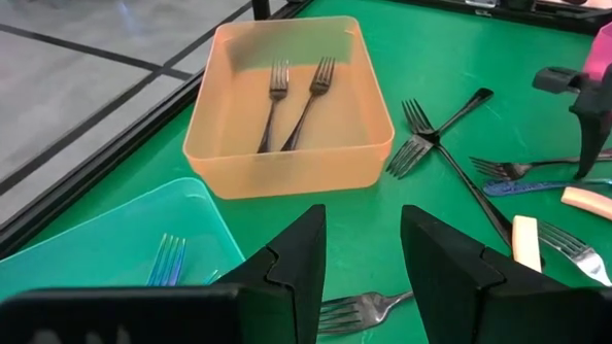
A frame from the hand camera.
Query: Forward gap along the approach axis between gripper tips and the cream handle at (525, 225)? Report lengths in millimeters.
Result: Approximately 154mm.
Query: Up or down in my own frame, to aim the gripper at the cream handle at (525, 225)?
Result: You'd move down.
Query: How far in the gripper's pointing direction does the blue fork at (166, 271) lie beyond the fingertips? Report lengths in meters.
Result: 0.127m forward.
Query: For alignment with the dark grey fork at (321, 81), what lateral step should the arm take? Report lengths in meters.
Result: Something like 0.026m to the left.
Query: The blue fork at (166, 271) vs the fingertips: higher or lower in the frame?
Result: The blue fork at (166, 271) is lower in the frame.
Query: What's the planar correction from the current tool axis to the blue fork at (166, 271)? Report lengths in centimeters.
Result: Move 14.7cm to the left and 12.1cm down.
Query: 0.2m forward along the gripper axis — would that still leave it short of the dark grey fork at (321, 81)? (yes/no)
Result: yes
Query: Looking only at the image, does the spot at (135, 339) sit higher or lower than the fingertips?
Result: In the image, the spot at (135, 339) appears lower than the fingertips.
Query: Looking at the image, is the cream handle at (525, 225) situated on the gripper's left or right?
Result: Right for the cream handle at (525, 225).
